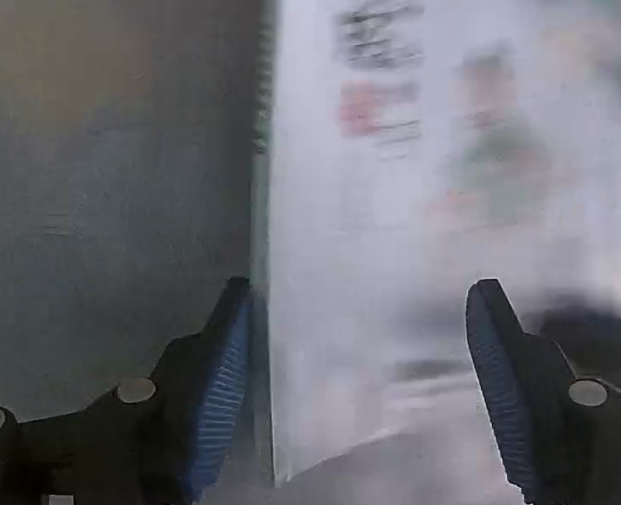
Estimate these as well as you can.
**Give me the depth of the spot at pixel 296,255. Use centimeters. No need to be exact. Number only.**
15

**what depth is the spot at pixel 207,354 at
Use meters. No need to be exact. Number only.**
0.09

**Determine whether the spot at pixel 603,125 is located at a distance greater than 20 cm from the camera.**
yes

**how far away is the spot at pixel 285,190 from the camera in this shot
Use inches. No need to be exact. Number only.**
6

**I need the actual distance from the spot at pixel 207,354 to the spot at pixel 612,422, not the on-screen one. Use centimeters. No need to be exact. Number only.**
7

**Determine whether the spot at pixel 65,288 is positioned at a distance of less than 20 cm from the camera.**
yes

